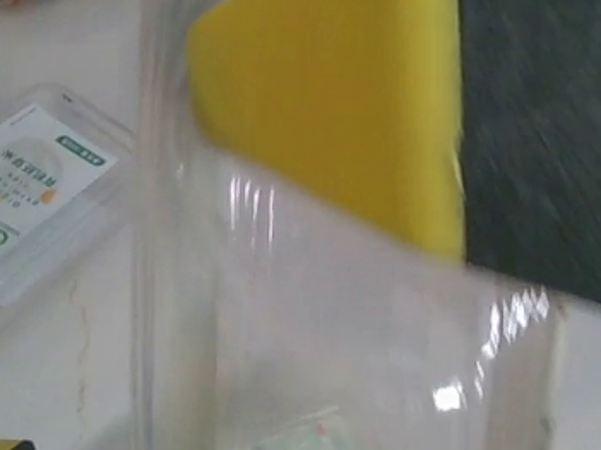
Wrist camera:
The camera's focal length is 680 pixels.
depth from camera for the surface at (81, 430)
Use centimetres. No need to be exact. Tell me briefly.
About 34 cm.
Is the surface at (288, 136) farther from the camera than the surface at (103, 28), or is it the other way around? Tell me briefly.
The surface at (103, 28), it's more distant.
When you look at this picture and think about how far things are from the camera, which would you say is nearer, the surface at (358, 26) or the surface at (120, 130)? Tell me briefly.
the surface at (358, 26)
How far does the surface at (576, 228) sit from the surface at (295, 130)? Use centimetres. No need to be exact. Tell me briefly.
Just about 3 cm.
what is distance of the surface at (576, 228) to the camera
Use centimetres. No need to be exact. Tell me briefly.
Somewhere near 6 cm.
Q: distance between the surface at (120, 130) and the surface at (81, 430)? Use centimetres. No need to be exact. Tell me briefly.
roughly 16 cm
